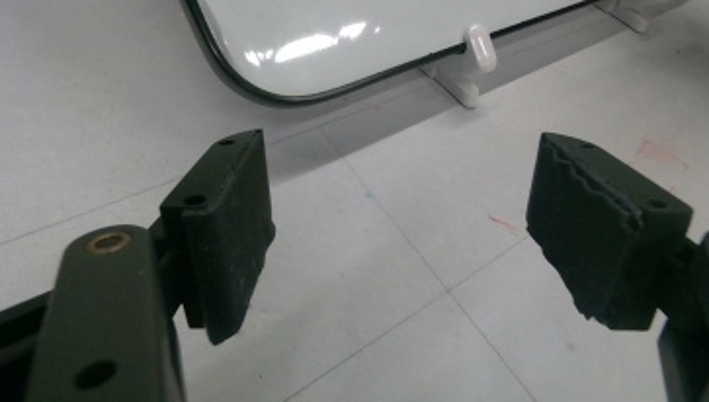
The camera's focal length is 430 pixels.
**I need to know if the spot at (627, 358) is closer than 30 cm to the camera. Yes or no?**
yes

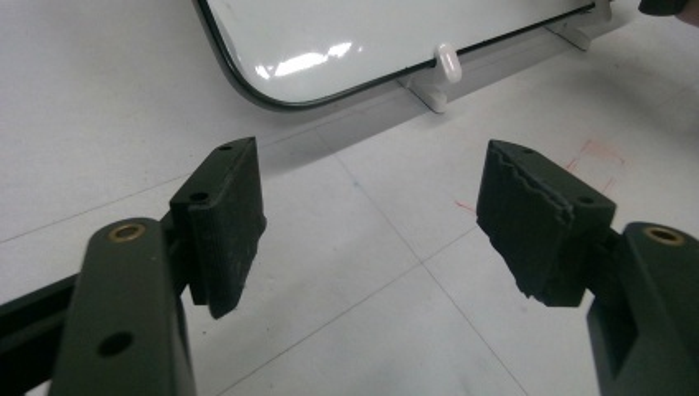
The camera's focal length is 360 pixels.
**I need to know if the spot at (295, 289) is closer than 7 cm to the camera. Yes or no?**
no

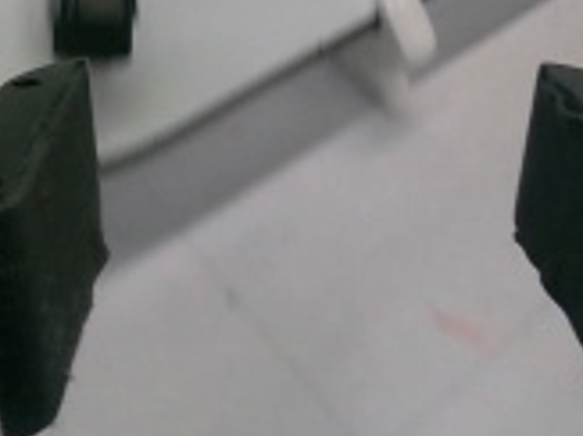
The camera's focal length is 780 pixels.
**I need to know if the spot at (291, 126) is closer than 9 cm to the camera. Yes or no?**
no

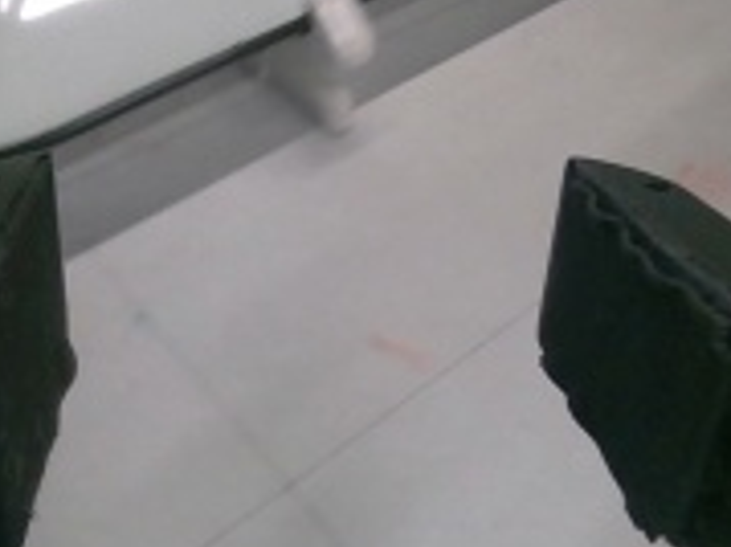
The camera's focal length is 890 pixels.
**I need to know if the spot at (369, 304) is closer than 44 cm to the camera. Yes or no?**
yes

